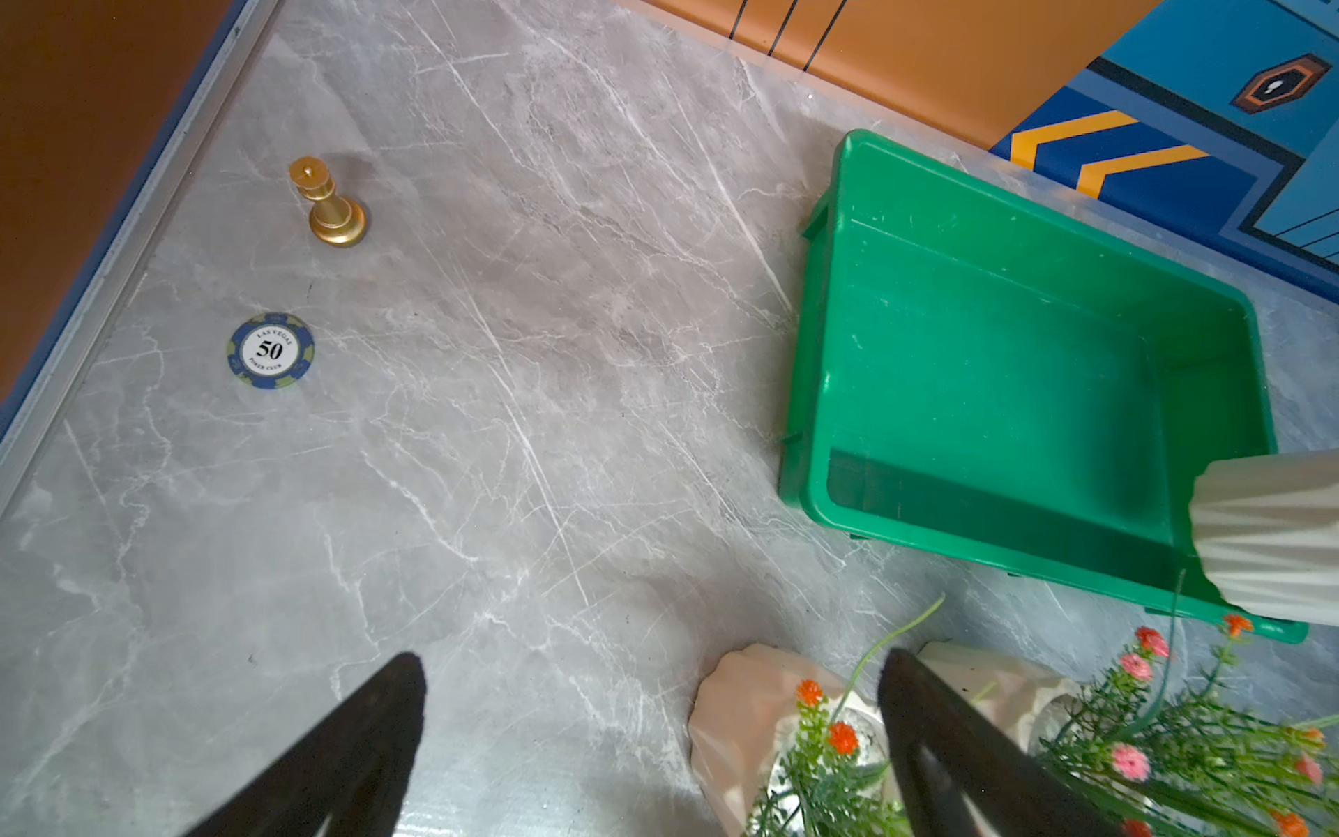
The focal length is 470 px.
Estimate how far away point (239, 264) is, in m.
0.265
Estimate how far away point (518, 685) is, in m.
0.252
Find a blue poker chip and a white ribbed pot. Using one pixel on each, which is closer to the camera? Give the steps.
Blue poker chip: at (272, 347), depth ≈ 25.9 cm
White ribbed pot: at (746, 716), depth ≈ 22.0 cm
Depths: 22.0 < 25.9
Closer to the camera: white ribbed pot
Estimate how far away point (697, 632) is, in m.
0.279
